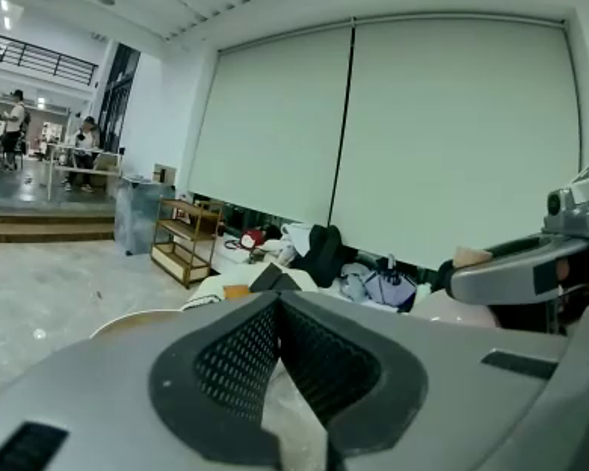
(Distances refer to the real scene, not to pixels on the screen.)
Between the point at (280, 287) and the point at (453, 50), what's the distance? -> roughly 2.08 m
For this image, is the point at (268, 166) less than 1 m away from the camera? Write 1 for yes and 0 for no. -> 0
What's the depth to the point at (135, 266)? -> roughly 1.97 m
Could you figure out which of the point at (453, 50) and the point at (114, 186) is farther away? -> the point at (114, 186)
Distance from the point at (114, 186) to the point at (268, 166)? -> roughly 2.89 m
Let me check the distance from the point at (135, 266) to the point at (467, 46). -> roughly 3.37 m
